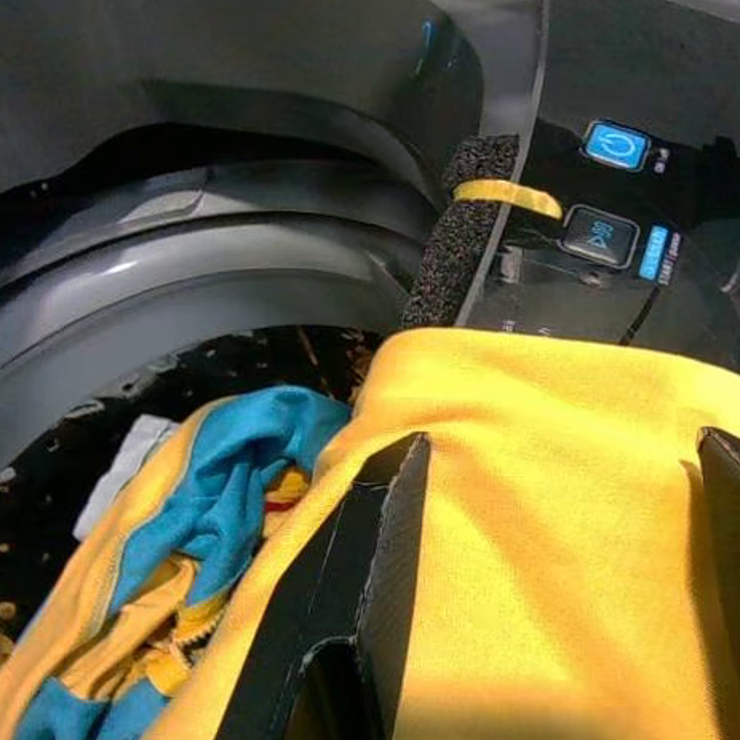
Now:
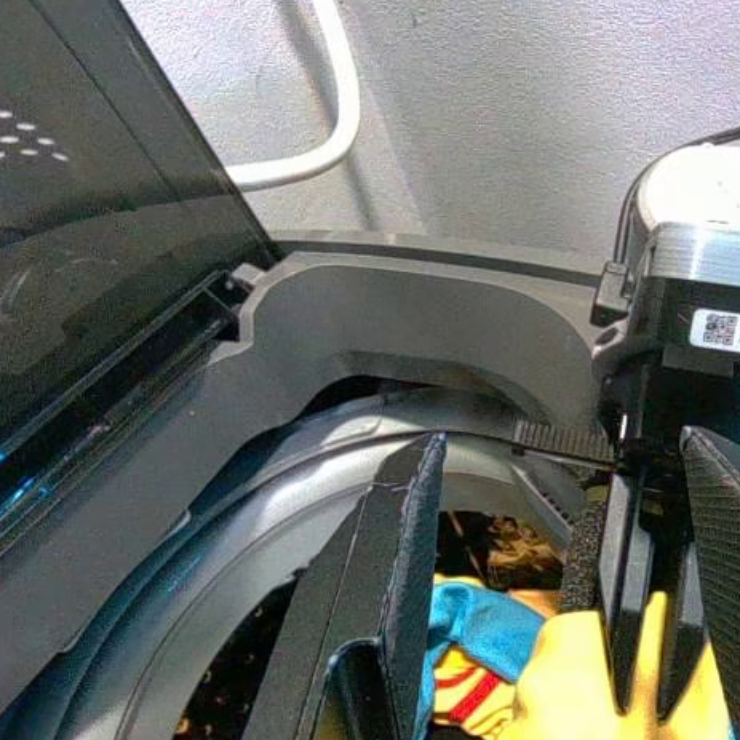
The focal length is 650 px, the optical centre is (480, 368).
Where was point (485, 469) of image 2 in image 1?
[338, 263]
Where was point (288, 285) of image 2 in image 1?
out of view
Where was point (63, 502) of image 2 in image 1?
out of view
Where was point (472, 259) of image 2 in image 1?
out of view
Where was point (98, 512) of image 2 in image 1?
out of view
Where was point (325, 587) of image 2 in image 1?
on the gripper
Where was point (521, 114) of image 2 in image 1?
out of view
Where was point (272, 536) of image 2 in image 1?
[57, 344]
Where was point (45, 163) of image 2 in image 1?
out of view
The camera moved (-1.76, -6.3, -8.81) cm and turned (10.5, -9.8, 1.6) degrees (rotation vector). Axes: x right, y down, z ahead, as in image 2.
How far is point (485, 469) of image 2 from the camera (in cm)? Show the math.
Same point in image 1: (338, 263)
Lens distortion: small
With the camera's turn undone = (338, 263) rotated by (-10.5, 9.8, -1.6) degrees = (452, 387)
Parallax in y = 387 − 469 = -82 px
Pixels from centre = 387 − 368 = 19 px
Depth = (focal length × move down − pixels from centre × move ahead) ÷ parallax = (650 × (-6.3) − 19 × (-8.81)) ÷ (-82) = (-4095 − (-167.39)) ÷ (-82) = -3927.61 ÷ (-82) = 47.9 cm
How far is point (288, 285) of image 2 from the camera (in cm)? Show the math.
Same point in image 1: out of view, so can't triangulate
Depth ≈ 42.4 cm
